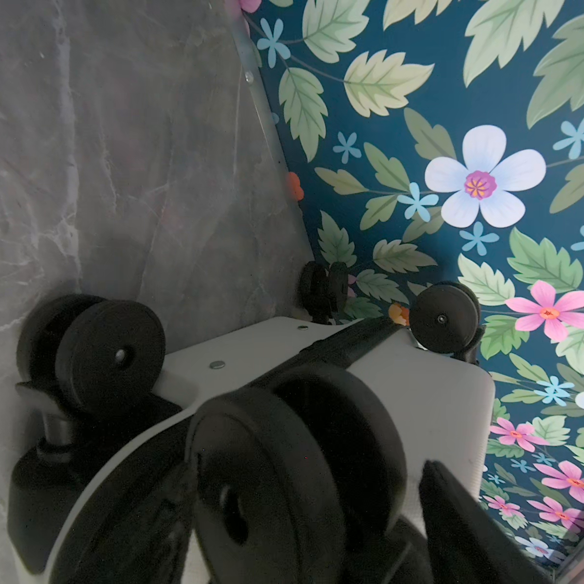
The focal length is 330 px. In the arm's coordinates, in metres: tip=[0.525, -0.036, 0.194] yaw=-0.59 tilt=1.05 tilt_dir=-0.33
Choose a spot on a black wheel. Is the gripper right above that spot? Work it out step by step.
Black wheel: pixel (113, 347)
Where the gripper would land: (74, 373)
Error right in the picture ≈ 0.020 m
Error up in the picture ≈ 0.005 m
Picture right, in the arm's axes = (cos(yaw), sin(yaw)) = (cos(-0.59), sin(-0.59)) = (0.831, -0.556)
Picture up, in the arm's axes = (-sin(yaw), cos(yaw)) = (0.556, 0.831)
Move = error right * picture right + error up * picture up = 0.020 * (0.831, -0.556) + 0.005 * (0.556, 0.831) = (0.019, -0.007) m
Target = tip + move = (0.525, -0.036) + (0.019, -0.007) = (0.544, -0.043) m
Distance to move = sqrt(0.019^2 + (-0.007)^2) = 0.02025 m
Lined up (within 0.02 m)? 0.02025 >= 0.02, so no
